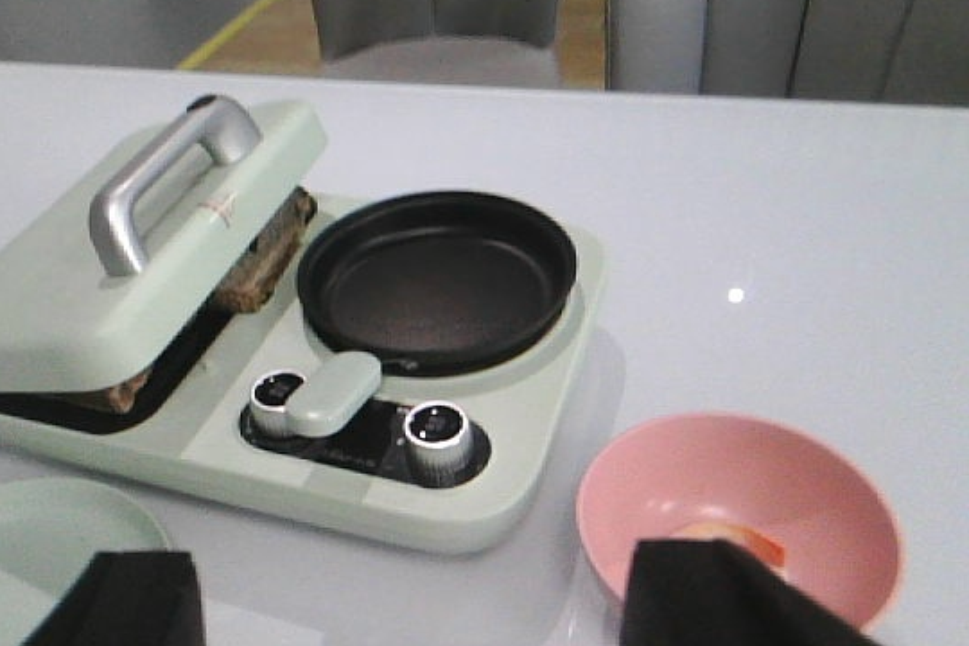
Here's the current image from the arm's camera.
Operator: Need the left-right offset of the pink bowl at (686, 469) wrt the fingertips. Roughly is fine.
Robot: Measured left/right from the fingertips, the pink bowl sits 14 centimeters right.
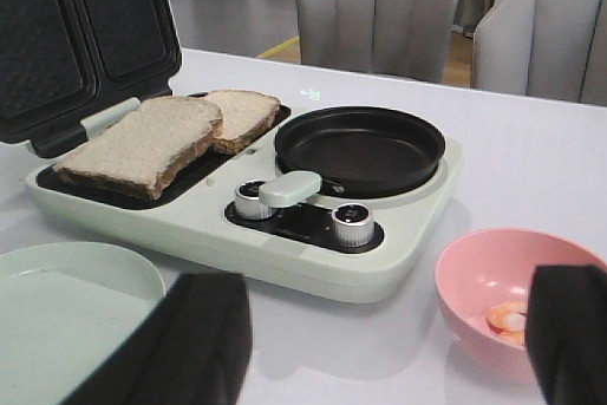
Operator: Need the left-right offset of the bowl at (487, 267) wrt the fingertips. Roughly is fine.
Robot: Measured left/right from the fingertips, the bowl at (487, 267) sits 8 centimeters right.
